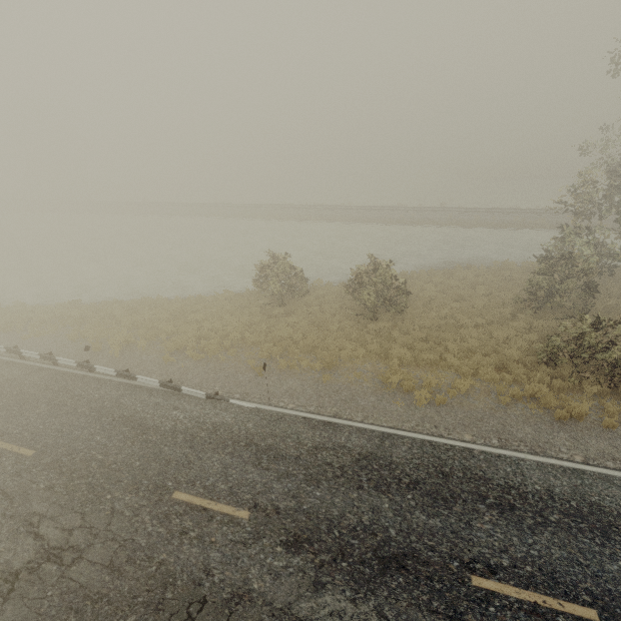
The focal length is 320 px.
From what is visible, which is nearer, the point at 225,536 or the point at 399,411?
the point at 225,536

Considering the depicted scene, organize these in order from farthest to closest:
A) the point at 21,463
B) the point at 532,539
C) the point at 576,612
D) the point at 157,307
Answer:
the point at 157,307 > the point at 21,463 > the point at 532,539 > the point at 576,612

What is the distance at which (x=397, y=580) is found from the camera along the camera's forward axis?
680 cm

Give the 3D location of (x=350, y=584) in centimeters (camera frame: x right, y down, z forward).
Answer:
(86, 581, 678)

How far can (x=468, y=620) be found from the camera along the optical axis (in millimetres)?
6206

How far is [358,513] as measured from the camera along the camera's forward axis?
26.3 ft

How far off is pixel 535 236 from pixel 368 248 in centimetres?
1533

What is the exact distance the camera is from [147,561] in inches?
288

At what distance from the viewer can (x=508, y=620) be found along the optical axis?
20.3 feet

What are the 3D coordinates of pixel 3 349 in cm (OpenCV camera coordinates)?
(-1375, 176, 1431)

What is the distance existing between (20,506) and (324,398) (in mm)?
9176

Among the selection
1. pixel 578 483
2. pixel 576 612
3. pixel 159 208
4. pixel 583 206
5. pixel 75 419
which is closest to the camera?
pixel 576 612

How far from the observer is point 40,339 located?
53.8 feet

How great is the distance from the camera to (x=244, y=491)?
8643 mm

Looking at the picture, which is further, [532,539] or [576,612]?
[532,539]

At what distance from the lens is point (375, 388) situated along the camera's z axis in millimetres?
12259

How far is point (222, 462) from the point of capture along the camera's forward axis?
945 centimetres

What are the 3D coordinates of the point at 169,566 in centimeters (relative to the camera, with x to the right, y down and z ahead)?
(-319, 578, 721)

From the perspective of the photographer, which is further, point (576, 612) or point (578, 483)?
point (578, 483)

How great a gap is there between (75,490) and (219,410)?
4359 millimetres
